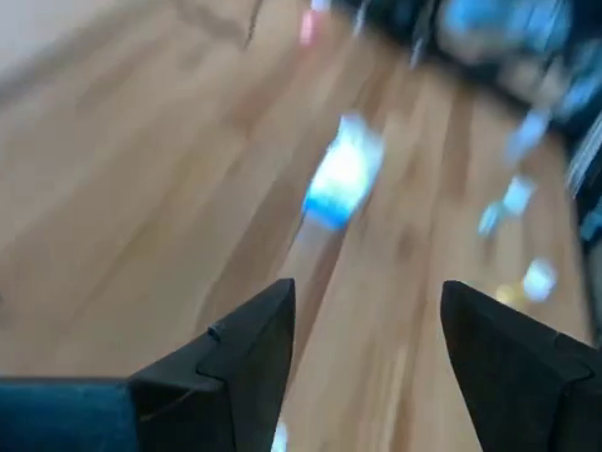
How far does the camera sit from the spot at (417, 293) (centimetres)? around 39.7 cm
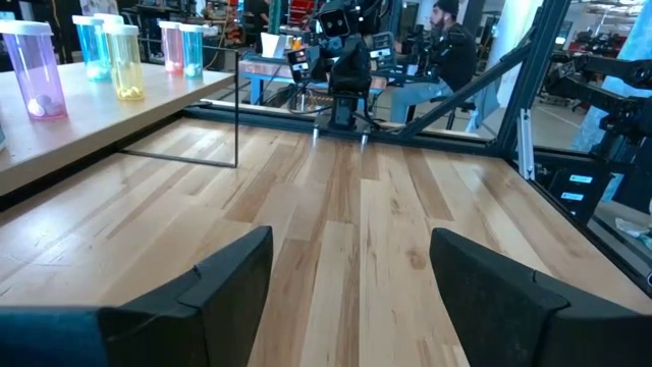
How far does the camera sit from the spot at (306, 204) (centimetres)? around 45.8 cm
